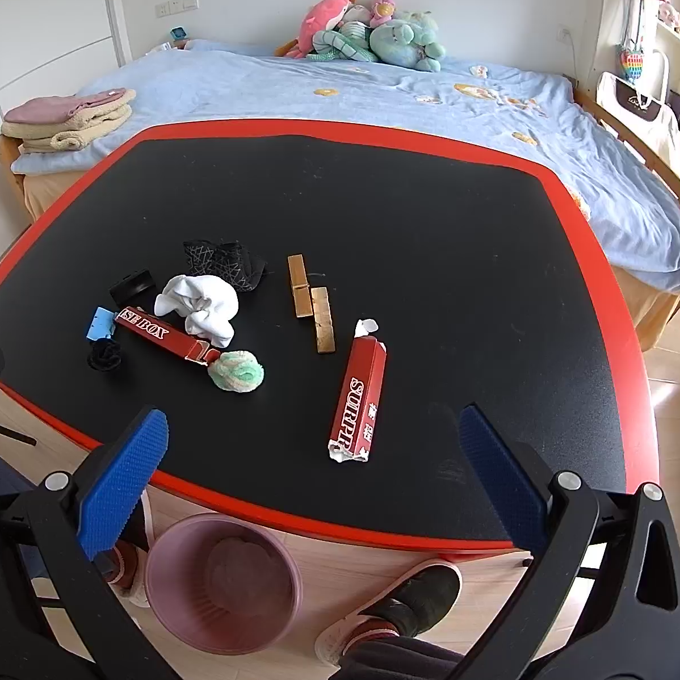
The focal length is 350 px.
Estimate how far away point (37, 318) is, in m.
0.266
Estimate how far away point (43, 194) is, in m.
0.768
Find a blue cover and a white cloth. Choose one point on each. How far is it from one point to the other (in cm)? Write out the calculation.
Blue cover: at (565, 133), depth: about 75.4 cm
White cloth: at (205, 299), depth: about 21.8 cm
Difference across the image: about 99.4 cm
Depth difference = 75.4 - 21.8 = 53.6 cm
Straight-line distance = sqrt(difference across the image^2 + depth difference^2) = sqrt(99.4^2 + 53.6^2) = 112.9 cm
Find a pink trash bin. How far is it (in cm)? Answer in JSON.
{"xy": [224, 586], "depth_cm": 46.1}
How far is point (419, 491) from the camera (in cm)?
17.6
